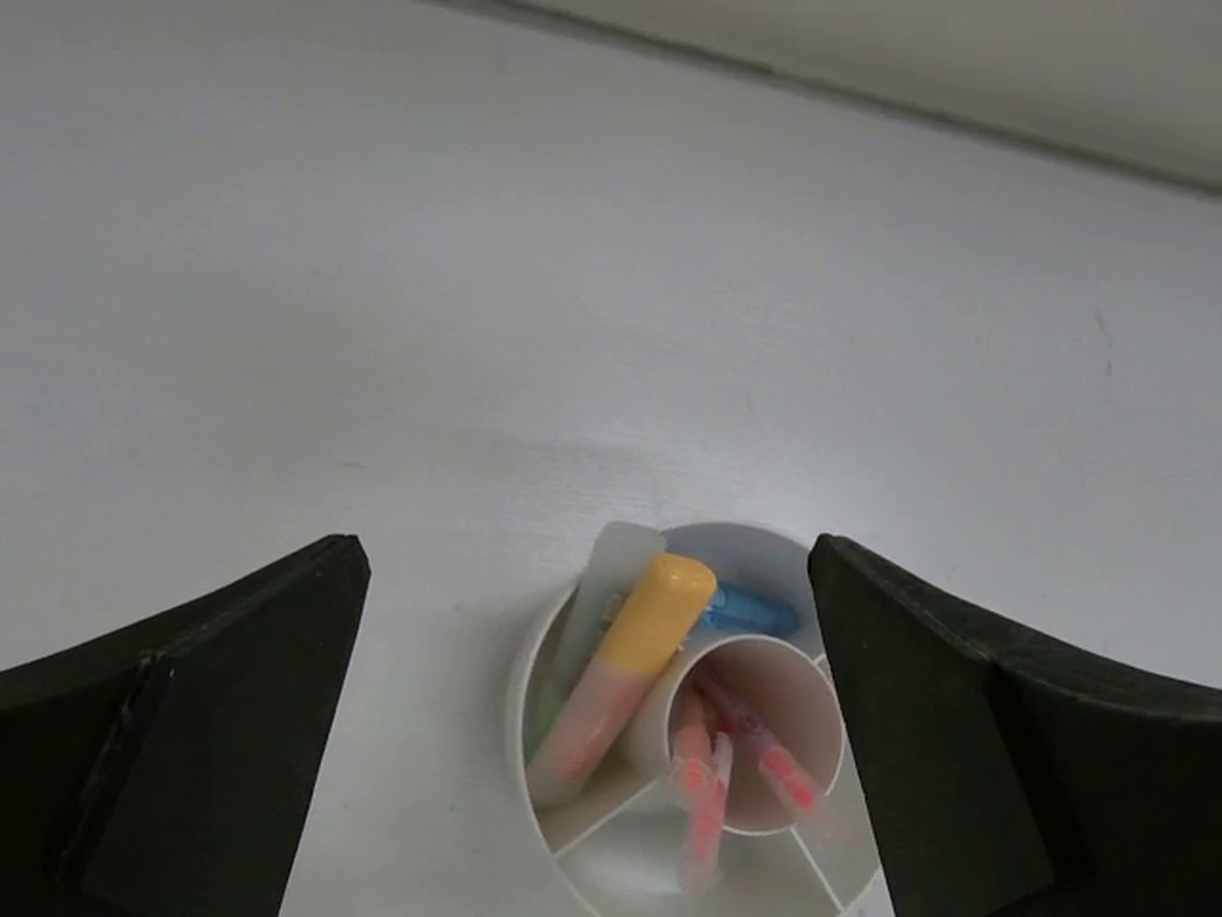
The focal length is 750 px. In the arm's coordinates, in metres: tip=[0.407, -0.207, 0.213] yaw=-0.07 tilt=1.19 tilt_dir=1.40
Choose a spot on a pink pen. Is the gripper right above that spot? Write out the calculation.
Pink pen: pixel (787, 778)
Spot straight below the gripper: (500, 630)
Error right in the image ≈ 0.083 m
Error up in the image ≈ -0.054 m
Image right, in the arm's axes = (cos(yaw), sin(yaw)) = (cos(-0.07), sin(-0.07)) = (0.998, -0.070)
Image up, in the arm's axes = (-sin(yaw), cos(yaw)) = (0.070, 0.998)
Move = error right × image right + error up × image up = 0.083 × (0.998, -0.070) + (-0.054) × (0.070, 0.998) = (0.079, -0.060) m
Goal = tip + move = (0.407, -0.207) + (0.079, -0.060) = (0.486, -0.267) m
Distance to move = √(0.079² + (-0.060)²) = 0.099 m
Lined up (within 0.02 m)? 0.099 ≥ 0.02, so no
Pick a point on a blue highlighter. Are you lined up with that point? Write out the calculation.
Blue highlighter: pixel (736, 610)
Spot straight below the gripper: (500, 630)
Error right in the image ≈ 0.083 m
Error up in the image ≈ 0.002 m
Image right, in the arm's axes = (cos(yaw), sin(yaw)) = (cos(-0.07), sin(-0.07)) = (0.998, -0.070)
Image up, in the arm's axes = (-sin(yaw), cos(yaw)) = (0.070, 0.998)
Move = error right × image right + error up × image up = 0.083 × (0.998, -0.070) + 0.002 × (0.070, 0.998) = (0.083, -0.004) m
Goal = tip + move = (0.407, -0.207) + (0.083, -0.004) = (0.490, -0.211) m
Distance to move = √(0.083² + (-0.004)²) = 0.083 m
Lined up (within 0.02 m)? 0.083 ≥ 0.02, so no
